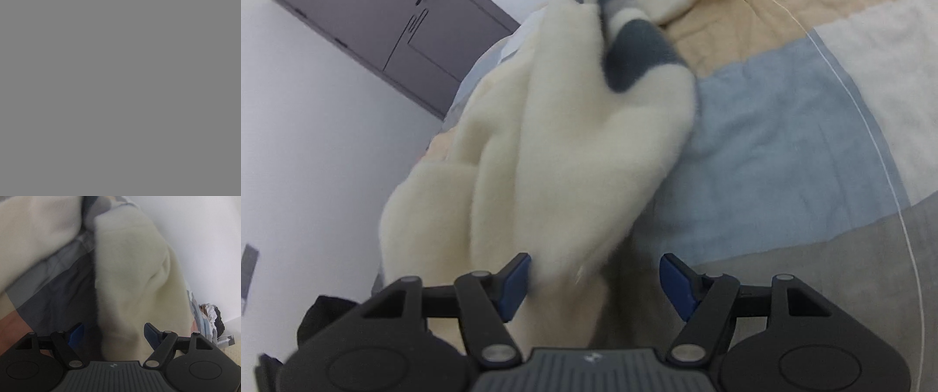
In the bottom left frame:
**Point (193, 310) or the small pale emblem @ (112, 365), farther from camera?**
I'd go with point (193, 310).

**Compute the depth of point (210, 314) in camera coordinates.**
The camera is 125.1 cm from point (210, 314).

**Can you see whether point (81, 257) or point (203, 308) is farther from the camera?**
Point (203, 308), by depth.

